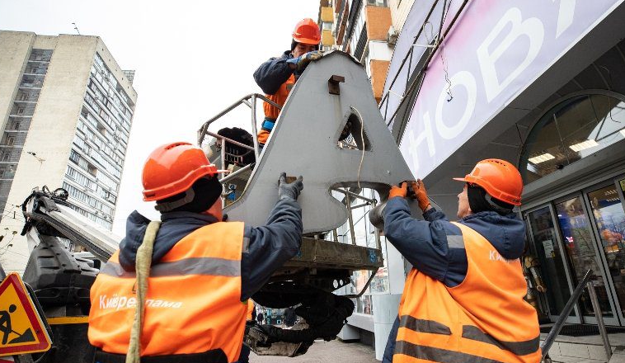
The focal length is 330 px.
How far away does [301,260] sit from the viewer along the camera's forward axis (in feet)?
6.65

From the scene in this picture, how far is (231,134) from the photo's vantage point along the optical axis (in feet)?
11.5

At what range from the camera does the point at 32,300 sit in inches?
121

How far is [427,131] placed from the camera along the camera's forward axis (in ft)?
17.6

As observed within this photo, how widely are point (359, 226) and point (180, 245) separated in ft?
35.5

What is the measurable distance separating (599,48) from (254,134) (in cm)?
281

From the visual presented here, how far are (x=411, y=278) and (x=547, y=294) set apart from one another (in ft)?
20.8

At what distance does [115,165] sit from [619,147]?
253ft

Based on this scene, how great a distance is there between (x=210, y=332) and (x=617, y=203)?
21.5 feet

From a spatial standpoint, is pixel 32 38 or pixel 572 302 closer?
pixel 572 302

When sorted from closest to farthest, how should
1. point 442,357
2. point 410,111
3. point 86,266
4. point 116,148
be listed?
point 442,357 → point 86,266 → point 410,111 → point 116,148

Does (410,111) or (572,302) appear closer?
(572,302)

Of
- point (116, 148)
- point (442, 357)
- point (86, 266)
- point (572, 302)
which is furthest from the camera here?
point (116, 148)

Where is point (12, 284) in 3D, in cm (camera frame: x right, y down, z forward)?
(-255, 88, 293)

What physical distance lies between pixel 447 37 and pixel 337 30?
1888cm

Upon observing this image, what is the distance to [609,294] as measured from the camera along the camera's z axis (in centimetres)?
518

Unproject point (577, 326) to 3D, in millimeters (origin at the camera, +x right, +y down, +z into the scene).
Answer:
(4610, 2515, 5427)

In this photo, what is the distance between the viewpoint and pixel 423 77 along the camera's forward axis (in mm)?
5635

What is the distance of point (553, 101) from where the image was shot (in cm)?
536

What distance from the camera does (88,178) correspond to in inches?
2267

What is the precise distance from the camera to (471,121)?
4.06 metres

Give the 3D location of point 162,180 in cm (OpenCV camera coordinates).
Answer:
(-76, 0, 173)

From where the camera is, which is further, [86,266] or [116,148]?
[116,148]
